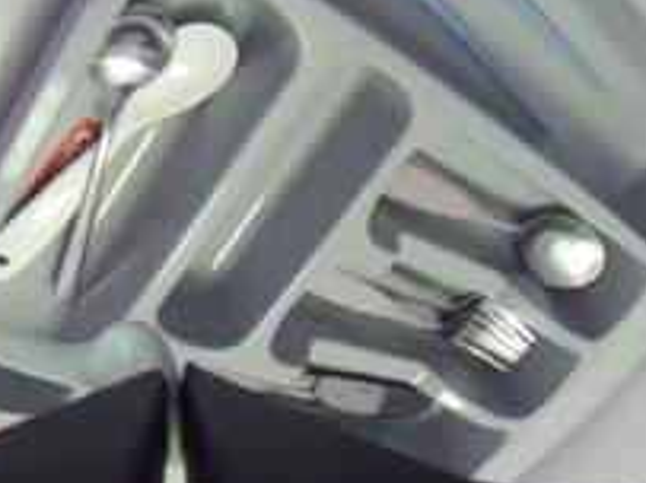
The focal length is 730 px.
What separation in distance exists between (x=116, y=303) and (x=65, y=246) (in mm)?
32

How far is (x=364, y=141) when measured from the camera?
0.263m

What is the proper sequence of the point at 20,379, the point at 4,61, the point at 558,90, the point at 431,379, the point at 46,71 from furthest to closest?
the point at 431,379, the point at 558,90, the point at 20,379, the point at 4,61, the point at 46,71

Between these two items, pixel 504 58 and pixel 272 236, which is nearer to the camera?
pixel 272 236

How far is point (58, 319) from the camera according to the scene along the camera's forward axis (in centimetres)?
28.3

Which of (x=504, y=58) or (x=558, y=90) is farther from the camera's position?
(x=558, y=90)

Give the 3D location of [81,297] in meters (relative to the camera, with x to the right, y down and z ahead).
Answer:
(-0.096, 0.023, 0.277)

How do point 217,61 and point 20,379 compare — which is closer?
point 217,61

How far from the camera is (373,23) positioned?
0.262 metres

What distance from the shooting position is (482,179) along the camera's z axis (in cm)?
35.5

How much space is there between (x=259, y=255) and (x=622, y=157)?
0.797 ft

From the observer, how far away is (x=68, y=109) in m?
0.234

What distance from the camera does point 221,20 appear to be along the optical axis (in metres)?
0.239

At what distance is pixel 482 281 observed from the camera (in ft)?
1.209

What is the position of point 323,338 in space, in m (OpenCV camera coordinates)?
(0.001, 0.045, 0.339)

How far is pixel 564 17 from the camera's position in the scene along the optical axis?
1.036 feet

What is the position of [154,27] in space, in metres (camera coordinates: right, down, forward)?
(-0.055, -0.071, 0.227)

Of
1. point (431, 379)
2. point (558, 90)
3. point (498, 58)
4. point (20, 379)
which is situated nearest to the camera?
point (20, 379)

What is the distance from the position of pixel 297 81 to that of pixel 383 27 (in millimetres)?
62

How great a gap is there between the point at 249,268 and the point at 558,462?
521 millimetres

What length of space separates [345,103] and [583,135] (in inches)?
6.81

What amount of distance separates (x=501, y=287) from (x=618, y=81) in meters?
0.128

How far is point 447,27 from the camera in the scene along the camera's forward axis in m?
0.285
